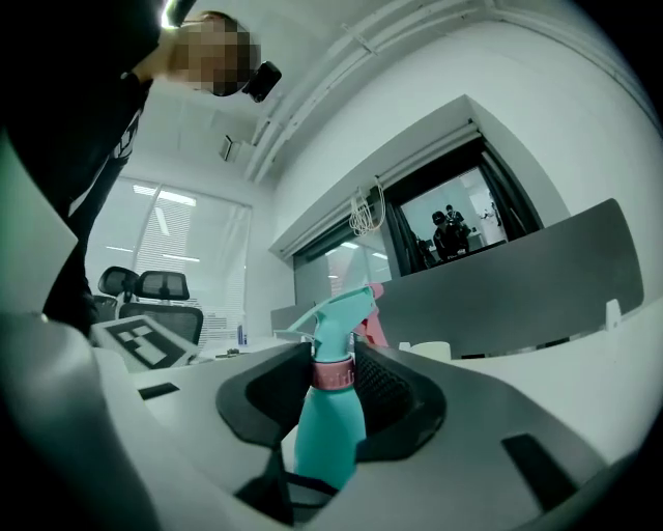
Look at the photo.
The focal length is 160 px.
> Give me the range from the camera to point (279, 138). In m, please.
1.40 m
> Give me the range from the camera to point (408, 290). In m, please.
0.42 m
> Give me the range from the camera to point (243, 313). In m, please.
1.48 m
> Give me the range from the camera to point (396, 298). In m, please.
0.45 m
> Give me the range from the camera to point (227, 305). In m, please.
1.41 m
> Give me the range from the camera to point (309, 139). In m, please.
1.53 m
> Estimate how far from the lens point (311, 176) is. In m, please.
1.30 m
